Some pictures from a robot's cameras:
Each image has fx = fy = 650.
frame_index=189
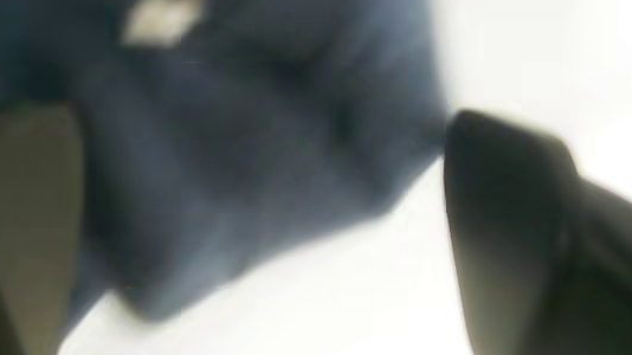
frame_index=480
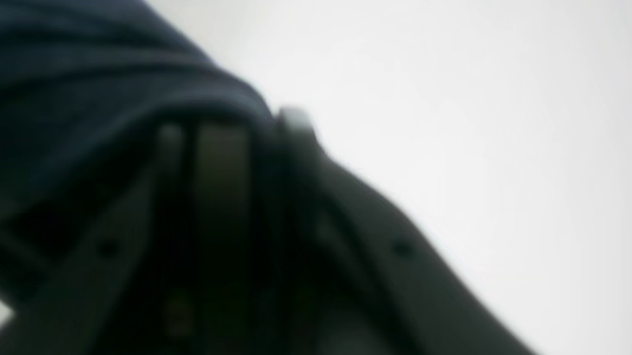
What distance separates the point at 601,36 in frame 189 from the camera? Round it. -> 25 centimetres
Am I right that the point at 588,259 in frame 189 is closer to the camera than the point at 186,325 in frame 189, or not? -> yep
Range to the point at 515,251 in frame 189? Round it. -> 9 centimetres
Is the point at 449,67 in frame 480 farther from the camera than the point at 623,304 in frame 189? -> yep
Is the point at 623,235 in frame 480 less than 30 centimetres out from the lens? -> nope
